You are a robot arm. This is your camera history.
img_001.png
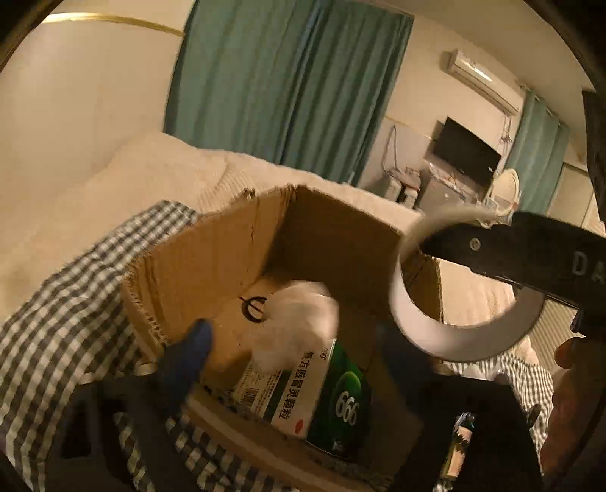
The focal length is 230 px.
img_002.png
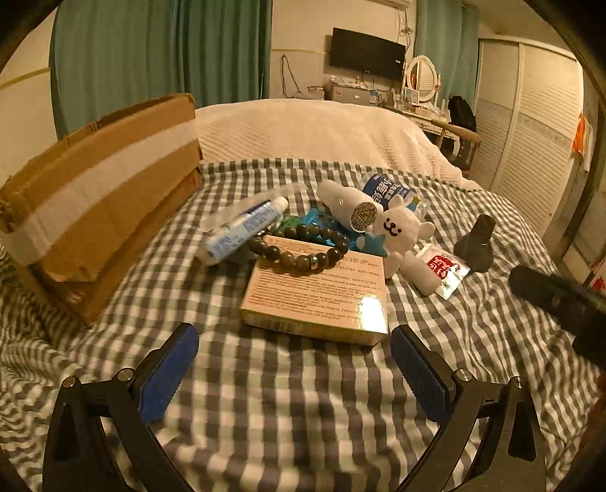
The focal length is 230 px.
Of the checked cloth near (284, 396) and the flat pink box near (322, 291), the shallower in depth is the checked cloth.
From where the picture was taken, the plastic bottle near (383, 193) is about 24.5 cm away.
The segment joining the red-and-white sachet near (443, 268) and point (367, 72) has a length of 230.0 cm.
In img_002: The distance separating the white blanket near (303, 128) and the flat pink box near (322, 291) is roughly 38.2 cm.
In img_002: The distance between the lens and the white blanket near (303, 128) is 41.6 cm.
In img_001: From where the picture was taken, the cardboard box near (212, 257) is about 21.9 cm away.
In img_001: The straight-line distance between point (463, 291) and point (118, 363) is 61.3 cm.
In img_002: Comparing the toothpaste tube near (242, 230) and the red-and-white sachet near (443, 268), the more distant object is the red-and-white sachet.
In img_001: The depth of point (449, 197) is 161.4 cm.
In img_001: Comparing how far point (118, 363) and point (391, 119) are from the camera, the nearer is point (118, 363).
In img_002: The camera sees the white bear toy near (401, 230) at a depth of 18.4 cm.
